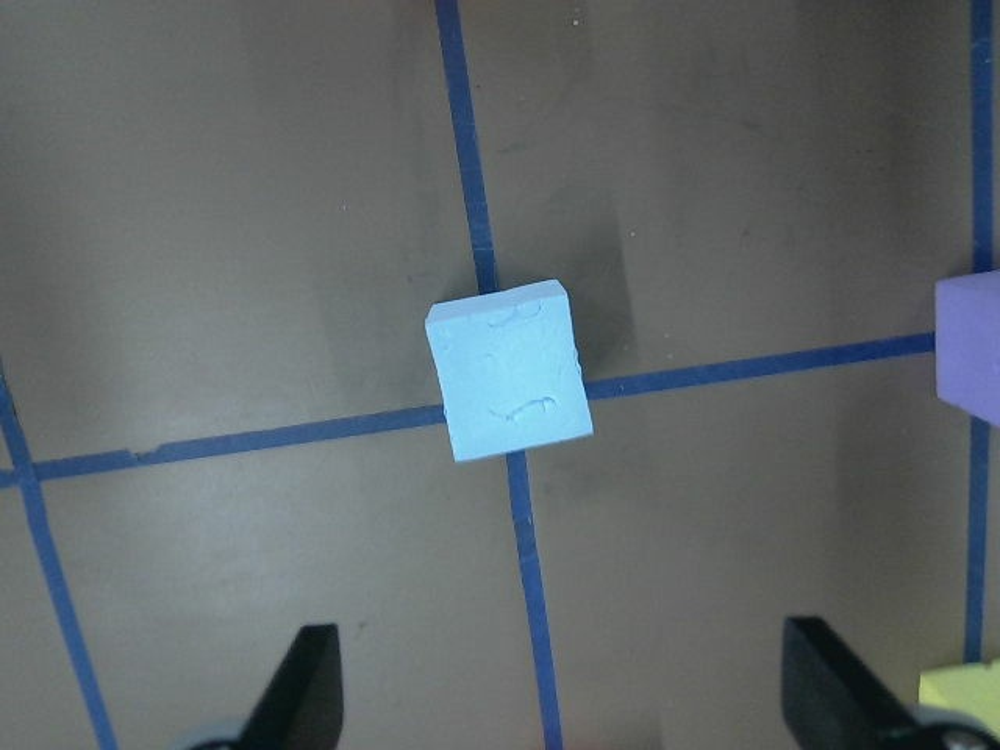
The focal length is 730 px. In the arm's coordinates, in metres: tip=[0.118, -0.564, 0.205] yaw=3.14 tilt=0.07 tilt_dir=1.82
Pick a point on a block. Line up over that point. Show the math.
Block: at (502, 347)
Going straight down, the gripper lands at: (525, 449)
Gap right in the picture ≈ -0.009 m
Gap up in the picture ≈ 0.044 m
Picture right, in the arm's axes = (cos(yaw), sin(yaw)) = (cos(3.14), sin(3.14)) = (-1.000, 0.002)
Picture up, in the arm's axes = (-sin(yaw), cos(yaw)) = (-0.002, -1.000)
Move = gap right * picture right + gap up * picture up = -0.009 * (-1.000, 0.002) + 0.044 * (-0.002, -1.000) = (0.009, -0.044) m
Goal = tip + move = (0.118, -0.564) + (0.009, -0.044) = (0.127, -0.608) m
Distance to move = sqrt(0.009^2 + (-0.044)^2) = 0.045 m
Lined up before moving (within 0.02 m)? 0.045 >= 0.02, so no
